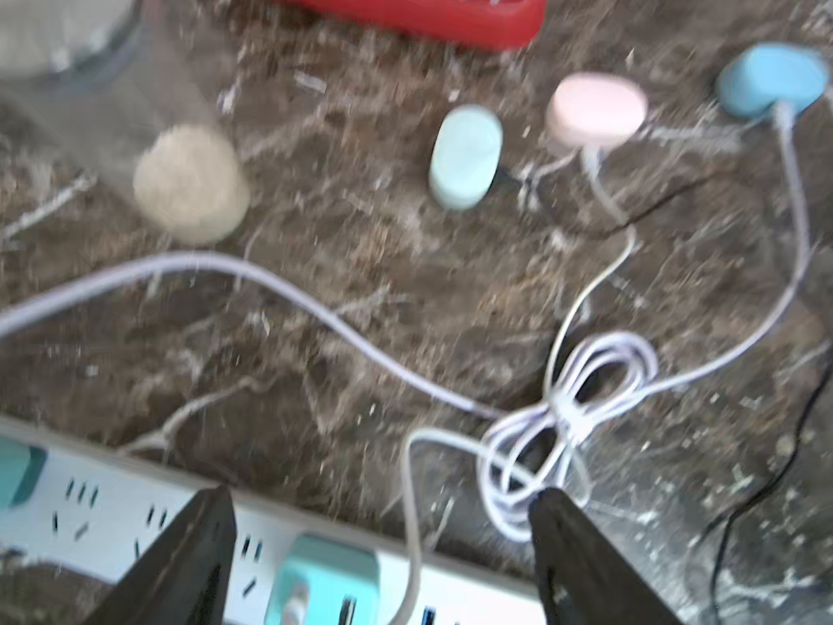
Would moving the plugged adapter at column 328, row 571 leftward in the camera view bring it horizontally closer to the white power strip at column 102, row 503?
yes
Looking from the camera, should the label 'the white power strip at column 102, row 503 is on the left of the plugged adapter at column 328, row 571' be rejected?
no
